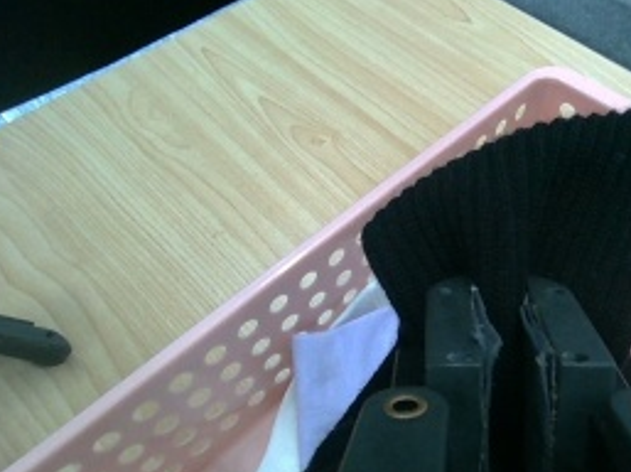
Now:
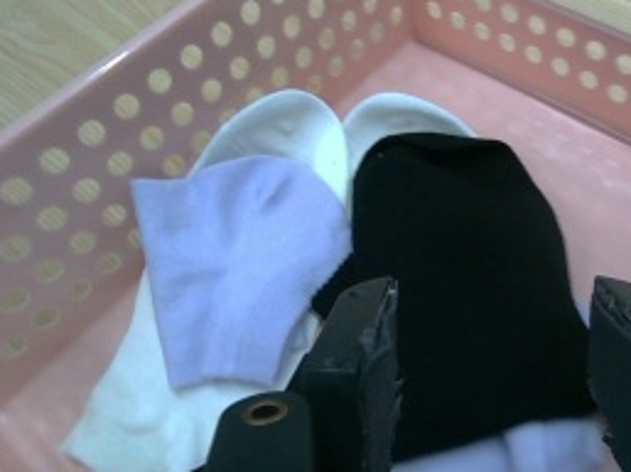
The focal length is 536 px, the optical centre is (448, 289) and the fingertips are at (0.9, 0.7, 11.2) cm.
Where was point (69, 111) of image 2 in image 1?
[267, 290]
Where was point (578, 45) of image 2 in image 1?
out of view
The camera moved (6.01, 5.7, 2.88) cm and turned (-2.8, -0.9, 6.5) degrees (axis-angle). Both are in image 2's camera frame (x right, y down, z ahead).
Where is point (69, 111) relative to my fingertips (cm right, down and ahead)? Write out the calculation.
In image 1: (267, 290)
Lens distortion: small
Corrected for the turn = (267, 290) rotated by (2.8, 0.9, -6.5) degrees = (276, 284)
Parallax in x = 276 - 69 = 207 px
Pixels from centre = 276 - 448 = -172 px
Depth = (focal length * move right - pixels from centre * move ahead) / parallax = (536 * 6.01 - (-172) * 2.88) / 207 = (3221.36 - (-495.36)) / 207 = 3716.72 / 207 = 18.0 cm
Right of the camera: about -12.9 cm
Down from the camera: about -6.0 cm
Offset = (right, down, depth) - fingertips = (-12.9, -6.0, 18.0) - (0.9, 0.7, 11.2) = (-13.8, -6.7, 6.8) cm
Between the fingers? no
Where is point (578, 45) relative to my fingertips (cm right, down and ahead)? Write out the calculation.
In image 1: out of view, so can't triangulate
Depth by eye: about 23.4 cm
Right of the camera = (x - centre x) * depth / focal length = (578 - 448) * 23.4 / 536 = 5.7 cm
Down from the camera = (y - centre y) * depth / focal length = (45 - 289) * 23.4 / 536 = -10.7 cm
Offset = (right, down, depth) - fingertips = (5.7, -10.7, 23.4) - (0.9, 0.7, 11.2) = (4.8, -11.4, 12.2) cm
Between the fingers? no
